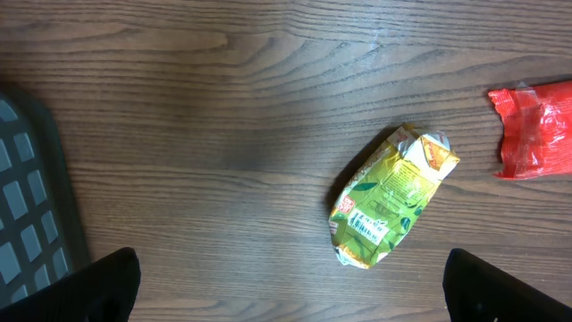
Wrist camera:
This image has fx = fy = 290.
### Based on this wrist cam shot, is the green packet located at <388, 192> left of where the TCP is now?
no

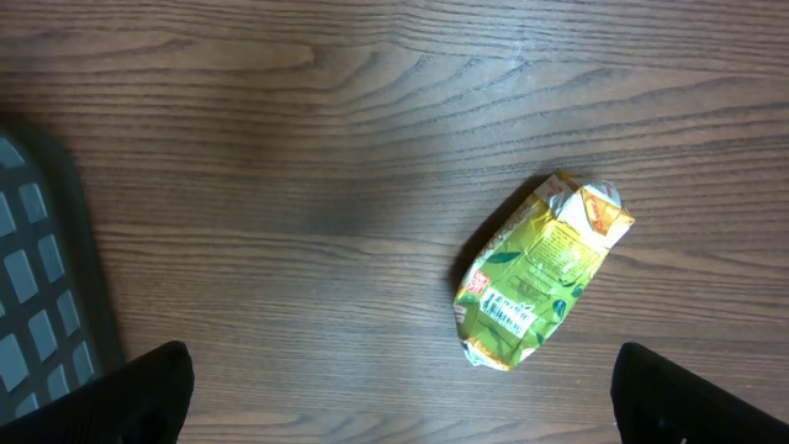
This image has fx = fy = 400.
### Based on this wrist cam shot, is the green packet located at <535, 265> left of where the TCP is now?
no

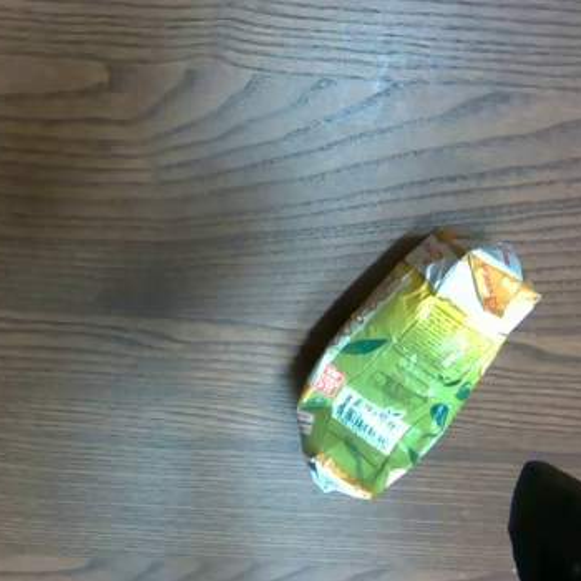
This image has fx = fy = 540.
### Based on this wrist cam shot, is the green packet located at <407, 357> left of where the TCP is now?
no

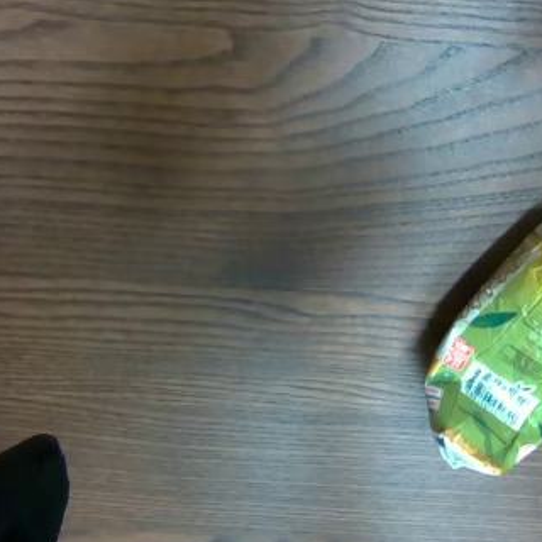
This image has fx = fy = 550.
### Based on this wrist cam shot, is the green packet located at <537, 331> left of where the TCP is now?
no

